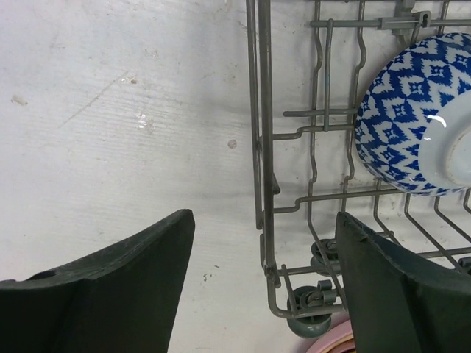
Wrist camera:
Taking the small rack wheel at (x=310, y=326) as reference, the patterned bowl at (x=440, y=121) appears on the right side in the photo.
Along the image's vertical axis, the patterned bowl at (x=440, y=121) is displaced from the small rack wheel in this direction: up.
